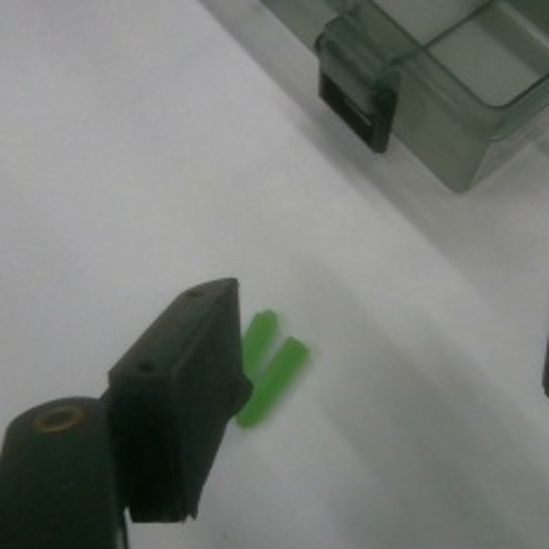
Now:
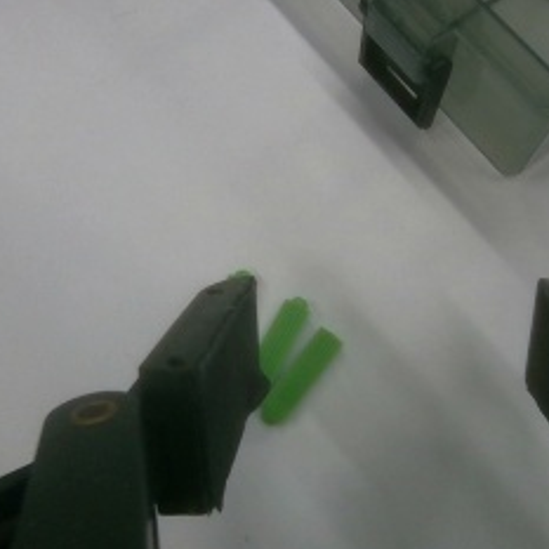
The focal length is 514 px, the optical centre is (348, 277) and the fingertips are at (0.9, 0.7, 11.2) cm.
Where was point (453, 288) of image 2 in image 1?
[413, 298]
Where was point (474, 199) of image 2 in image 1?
[429, 216]
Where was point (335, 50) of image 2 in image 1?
[298, 86]
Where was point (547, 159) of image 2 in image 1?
[494, 176]
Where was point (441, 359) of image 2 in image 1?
[406, 364]
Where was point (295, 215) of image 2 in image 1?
[264, 234]
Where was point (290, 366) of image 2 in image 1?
[262, 373]
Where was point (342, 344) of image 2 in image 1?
[311, 352]
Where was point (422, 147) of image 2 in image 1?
[379, 170]
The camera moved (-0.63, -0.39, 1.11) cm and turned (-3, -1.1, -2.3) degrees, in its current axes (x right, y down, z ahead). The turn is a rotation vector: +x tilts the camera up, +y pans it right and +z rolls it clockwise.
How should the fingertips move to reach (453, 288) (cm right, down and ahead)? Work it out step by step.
In image 1: (413, 298)
Lens distortion: small
Corrected for the turn = (413, 298) rotated by (3, 1.1, 2.3) degrees = (423, 274)
Disparity in x = 423 - 453 = -30 px
Pixels from centre = 423 - 348 = 75 px
Depth = (focal length * move right - pixels from centre * move ahead) / disparity = (514 * (-0.63) - 75 * 1.11) / (-30) = (-323.82 - 83.25) / (-30) = -407.07 / (-30) = 13.6 cm
Right of the camera = (x - centre x) * depth / focal length = (453 - 348) * 13.6 / 514 = 2.8 cm
Down from the camera = (y - centre y) * depth / focal length = (288 - 277) * 13.6 / 514 = 0.3 cm
Offset = (right, down, depth) - fingertips = (2.8, 0.3, 13.6) - (0.9, 0.7, 11.2) = (1.9, -0.4, 2.4) cm
Between the fingers? no
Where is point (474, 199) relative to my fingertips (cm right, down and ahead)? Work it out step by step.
In image 1: (429, 216)
Lens distortion: small
Corrected for the turn = (429, 216) rotated by (3, 1.1, 2.3) degrees = (443, 192)
Disparity in x = 443 - 474 = -31 px
Pixels from centre = 443 - 348 = 95 px
Depth = (focal length * move right - pixels from centre * move ahead) / disparity = (514 * (-0.63) - 95 * 1.11) / (-31) = (-323.82 - 105.45) / (-31) = -429.27 / (-31) = 13.8 cm
Right of the camera = (x - centre x) * depth / focal length = (474 - 348) * 13.8 / 514 = 3.4 cm
Down from the camera = (y - centre y) * depth / focal length = (199 - 277) * 13.8 / 514 = -2.1 cm
Offset = (right, down, depth) - fingertips = (3.4, -2.1, 13.8) - (0.9, 0.7, 11.2) = (2.5, -2.8, 2.6) cm
Between the fingers? no
